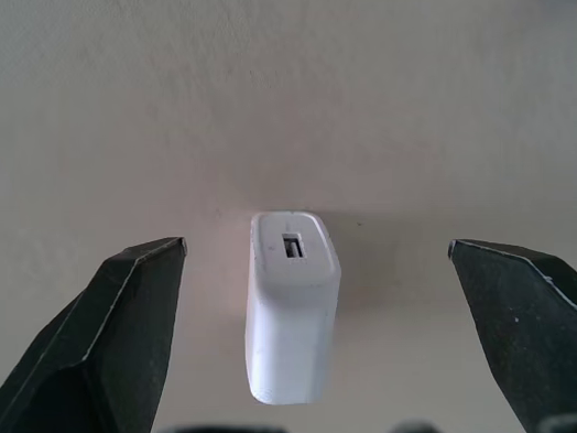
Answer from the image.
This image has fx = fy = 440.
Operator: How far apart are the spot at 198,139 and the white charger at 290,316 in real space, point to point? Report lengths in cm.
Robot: 6.3
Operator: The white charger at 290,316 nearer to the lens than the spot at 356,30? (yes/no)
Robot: yes
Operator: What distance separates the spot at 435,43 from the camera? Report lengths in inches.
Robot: 5.0
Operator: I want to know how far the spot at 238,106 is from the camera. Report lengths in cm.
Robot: 12.9
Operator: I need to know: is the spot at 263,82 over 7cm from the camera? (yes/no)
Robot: yes
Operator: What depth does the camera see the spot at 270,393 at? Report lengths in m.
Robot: 0.119
